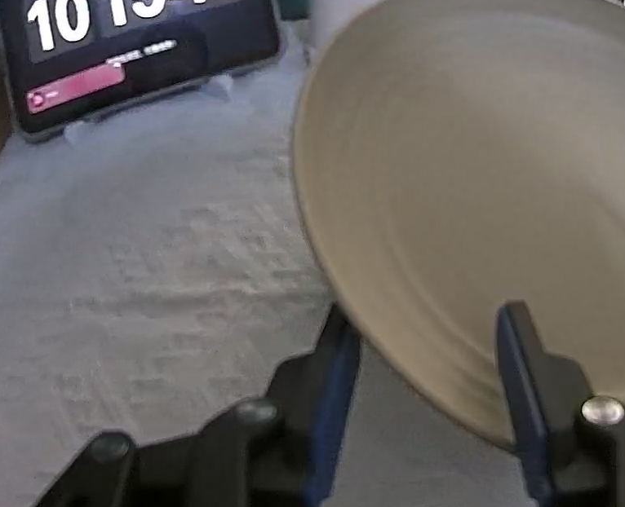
How far do you reckon the spot at pixel 536,403 is from the white-clothed bench at 102,288 (millimeters)?
Answer:
259 millimeters
between the spot at pixel 471,21 and the spot at pixel 468,459 which is further from camera
Answer:
The spot at pixel 468,459
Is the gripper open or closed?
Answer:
The gripper is open, with its two fingers apart.
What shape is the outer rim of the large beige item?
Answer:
Its outer rim is round.
depth from camera for the white-clothed bench at 102,288
Report lengths in millimeters.
Answer:
279 millimeters
Where along the depth axis is the spot at pixel 538,225, counting from the camera (millimeters)?
Answer:
140 millimeters
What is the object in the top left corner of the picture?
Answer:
It is a dark device with a screen showing large white digits.
